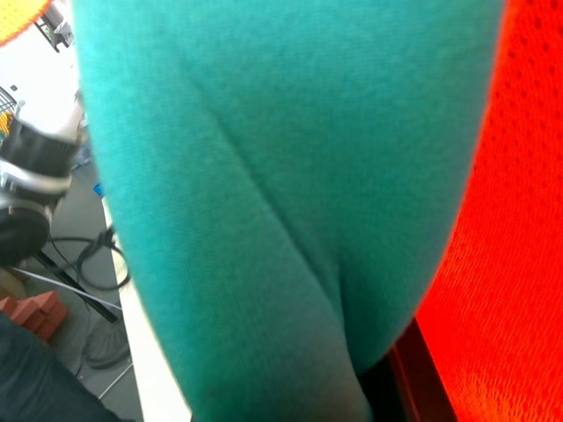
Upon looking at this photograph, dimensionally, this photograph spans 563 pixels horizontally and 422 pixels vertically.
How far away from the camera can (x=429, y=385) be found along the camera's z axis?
0.07 m

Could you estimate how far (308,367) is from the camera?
0.06 metres

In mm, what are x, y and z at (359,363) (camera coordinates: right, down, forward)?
(16, 30, 68)

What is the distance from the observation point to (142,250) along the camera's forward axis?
0.177ft

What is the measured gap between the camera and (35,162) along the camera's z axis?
27.3 centimetres

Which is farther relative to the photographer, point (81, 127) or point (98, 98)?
point (81, 127)

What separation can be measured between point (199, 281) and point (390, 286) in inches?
1.37

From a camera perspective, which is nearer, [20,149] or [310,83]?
[310,83]

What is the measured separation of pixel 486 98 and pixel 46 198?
0.33 meters

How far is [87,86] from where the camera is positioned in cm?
6.0

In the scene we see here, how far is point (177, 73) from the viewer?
2.02 inches

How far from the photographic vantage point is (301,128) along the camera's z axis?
0.05 meters

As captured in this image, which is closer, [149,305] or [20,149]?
[149,305]

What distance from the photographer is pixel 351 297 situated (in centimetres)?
6.4

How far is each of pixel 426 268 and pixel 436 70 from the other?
35 millimetres

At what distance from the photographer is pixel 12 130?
0.27m

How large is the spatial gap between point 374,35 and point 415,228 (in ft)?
0.11

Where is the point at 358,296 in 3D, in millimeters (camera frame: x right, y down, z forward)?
(15, 16, 64)

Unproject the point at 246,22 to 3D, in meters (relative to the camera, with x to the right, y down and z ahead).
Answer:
(-0.005, -0.028, 0.052)
